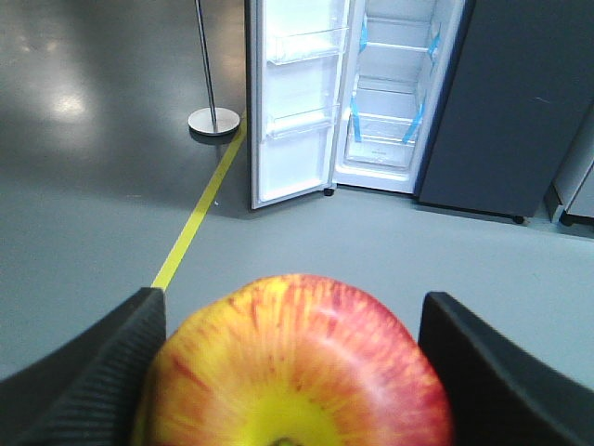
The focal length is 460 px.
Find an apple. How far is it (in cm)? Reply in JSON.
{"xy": [295, 360], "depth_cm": 9.1}
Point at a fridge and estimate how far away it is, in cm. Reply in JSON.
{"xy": [347, 74], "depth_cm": 168.8}
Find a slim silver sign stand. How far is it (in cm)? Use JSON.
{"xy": [213, 121], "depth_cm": 241.4}
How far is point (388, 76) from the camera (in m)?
2.185
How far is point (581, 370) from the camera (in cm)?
141.3
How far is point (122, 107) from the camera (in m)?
2.596
